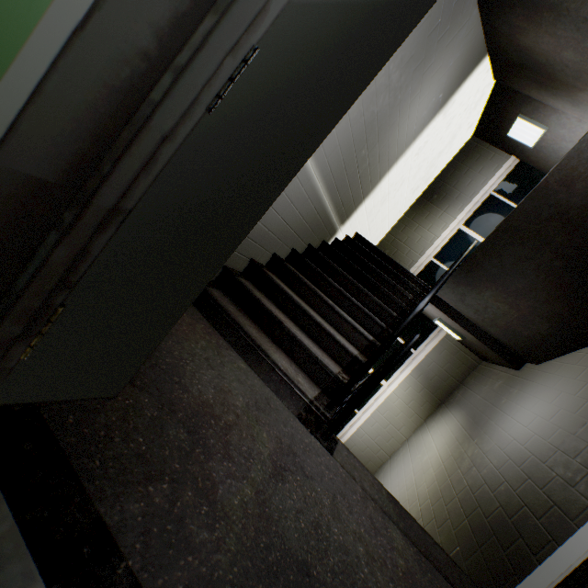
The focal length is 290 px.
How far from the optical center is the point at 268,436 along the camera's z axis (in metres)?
1.56

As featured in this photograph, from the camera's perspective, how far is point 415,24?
91 cm

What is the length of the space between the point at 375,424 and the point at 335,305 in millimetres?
4078

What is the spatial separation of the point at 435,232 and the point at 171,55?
6453 mm

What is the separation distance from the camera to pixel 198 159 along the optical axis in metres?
0.72

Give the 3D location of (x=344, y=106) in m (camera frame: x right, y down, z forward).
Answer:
(0.16, -0.59, 0.93)

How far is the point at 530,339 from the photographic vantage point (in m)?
3.59

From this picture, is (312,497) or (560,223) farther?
(560,223)

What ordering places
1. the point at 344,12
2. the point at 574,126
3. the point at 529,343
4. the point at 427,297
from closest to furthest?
the point at 344,12 → the point at 427,297 → the point at 529,343 → the point at 574,126

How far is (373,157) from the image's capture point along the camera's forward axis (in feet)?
11.1

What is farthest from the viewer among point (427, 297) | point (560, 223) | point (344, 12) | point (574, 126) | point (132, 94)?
point (574, 126)

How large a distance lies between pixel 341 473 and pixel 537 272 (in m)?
2.90

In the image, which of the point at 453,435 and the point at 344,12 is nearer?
the point at 344,12

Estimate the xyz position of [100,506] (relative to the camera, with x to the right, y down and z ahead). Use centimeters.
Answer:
(-50, 55, 76)

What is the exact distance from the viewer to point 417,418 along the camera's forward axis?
18.9 feet

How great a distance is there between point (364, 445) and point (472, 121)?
6.59 meters

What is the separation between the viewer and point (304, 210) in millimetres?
3031

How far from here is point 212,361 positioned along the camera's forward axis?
71.1 inches

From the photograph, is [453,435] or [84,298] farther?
[453,435]

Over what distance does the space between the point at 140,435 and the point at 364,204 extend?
3942 millimetres

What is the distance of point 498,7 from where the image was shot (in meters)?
2.67

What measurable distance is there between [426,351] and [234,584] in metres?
5.75

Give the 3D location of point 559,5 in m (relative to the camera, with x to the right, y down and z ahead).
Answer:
(1.98, -2.16, 2.20)
